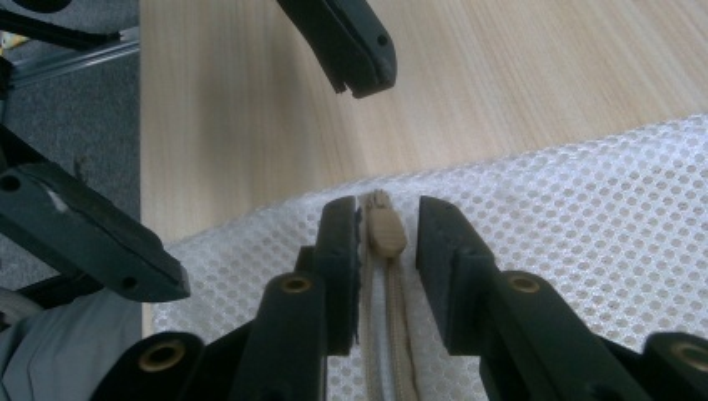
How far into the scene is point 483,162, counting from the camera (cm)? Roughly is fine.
13 centimeters
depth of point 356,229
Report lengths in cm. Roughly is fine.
9 centimeters
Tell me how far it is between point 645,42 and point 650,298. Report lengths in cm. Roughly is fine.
10 centimeters
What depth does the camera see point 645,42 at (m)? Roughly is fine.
0.14 meters
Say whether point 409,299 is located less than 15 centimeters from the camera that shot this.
yes
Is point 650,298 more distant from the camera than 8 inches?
no
